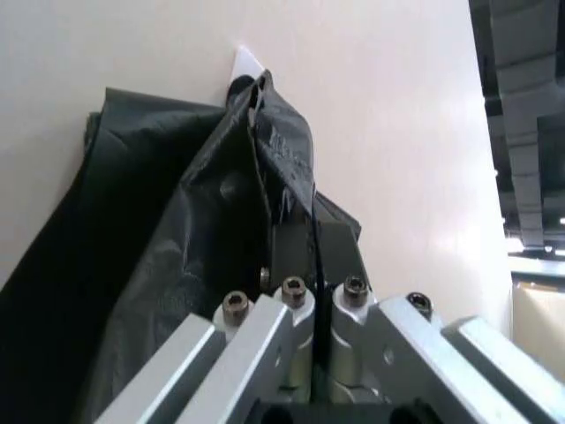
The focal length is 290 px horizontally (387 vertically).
Could you estimate how far pixel [132, 218] is from the camera?
A: 0.325 m
B: 0.196 m
C: 0.539 m
B
For this image, determine the depth of pixel [411, 30].
A: 0.797 m
B: 0.180 m
C: 1.674 m
D: 0.379 m
A
Compute the norm of the vector from pixel [139, 145] to pixel [345, 116].
A: 0.258 m
B: 0.405 m
C: 0.634 m
D: 0.994 m
B
Checking: how far is pixel [332, 102] from my camera right now?
A: 0.261 m
B: 0.492 m
C: 0.927 m
D: 1.746 m
B
How far is it from pixel [332, 368] over to pixel [132, 218]?
A: 0.276 m
B: 0.092 m
C: 0.160 m
C
closer to camera: pixel [345, 116] or pixel [282, 55]?
A: pixel [345, 116]
B: pixel [282, 55]
B
Any idea how far pixel [411, 30] is from pixel [282, 55]?
A: 0.998 m
B: 0.199 m
C: 0.583 m
D: 0.341 m
C
